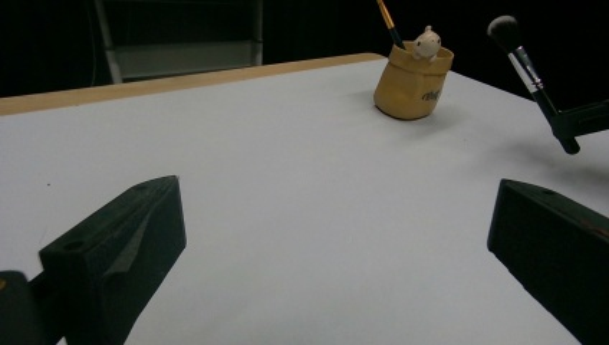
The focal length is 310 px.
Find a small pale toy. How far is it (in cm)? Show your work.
Position in the image: (428, 43)
Endpoints: (417, 39), (439, 49)
Size in pixels = √((439 - 417)² + (49 - 39)²) = 24 px
Physical size ≈ 2.7 cm
Distance = focal length · physical size / size in pixels = 310 · 2.7 / 24 = 34.9 cm
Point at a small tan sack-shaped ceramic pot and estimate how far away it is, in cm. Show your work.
Position in the image: (411, 82)
Endpoints: (384, 69), (439, 90)
Size in pixels = √((439 - 384)² + (90 - 69)²) = 59 px
Physical size ≈ 7.1 cm
Distance = focal length · physical size / size in pixels = 310 · 7.1 / 59 = 37.3 cm
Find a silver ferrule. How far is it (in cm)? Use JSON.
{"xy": [519, 58], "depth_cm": 30.5}
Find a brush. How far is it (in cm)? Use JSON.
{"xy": [504, 30], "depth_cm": 30.0}
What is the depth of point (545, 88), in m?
0.305
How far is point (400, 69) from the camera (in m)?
0.362
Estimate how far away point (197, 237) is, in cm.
20.7
